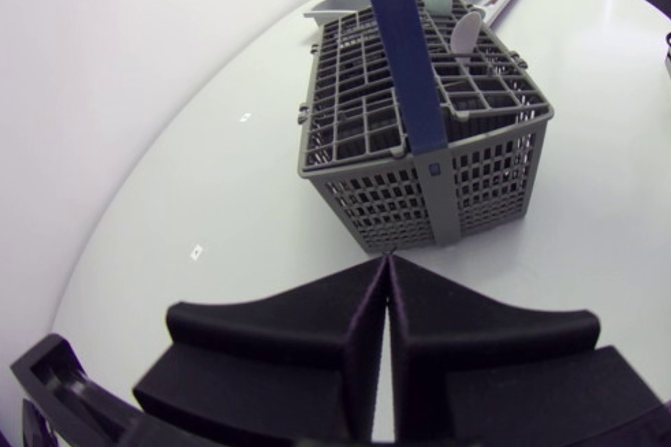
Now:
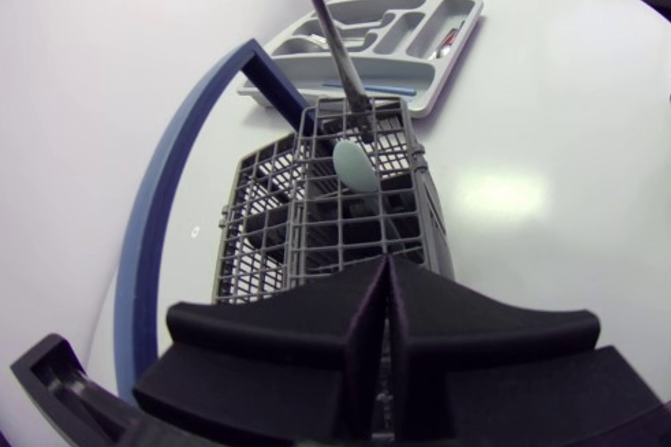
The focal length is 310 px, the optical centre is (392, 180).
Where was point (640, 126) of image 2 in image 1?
[640, 75]
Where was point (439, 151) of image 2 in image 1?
hidden
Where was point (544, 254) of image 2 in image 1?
[570, 131]
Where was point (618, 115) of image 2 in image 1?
[623, 65]
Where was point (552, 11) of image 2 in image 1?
out of view
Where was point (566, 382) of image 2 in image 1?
on the gripper
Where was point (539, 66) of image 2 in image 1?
[564, 29]
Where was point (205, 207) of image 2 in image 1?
[258, 98]
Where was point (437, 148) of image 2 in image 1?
hidden
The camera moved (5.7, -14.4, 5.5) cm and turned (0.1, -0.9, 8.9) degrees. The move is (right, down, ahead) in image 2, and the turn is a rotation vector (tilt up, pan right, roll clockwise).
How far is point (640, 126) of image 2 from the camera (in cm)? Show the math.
In image 1: (640, 75)
Lens distortion: too large to triangulate
Estimated depth ≈ 25.8 cm
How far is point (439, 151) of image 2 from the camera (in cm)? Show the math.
In image 1: hidden, so can't triangulate
Estimated depth ≈ 33.1 cm
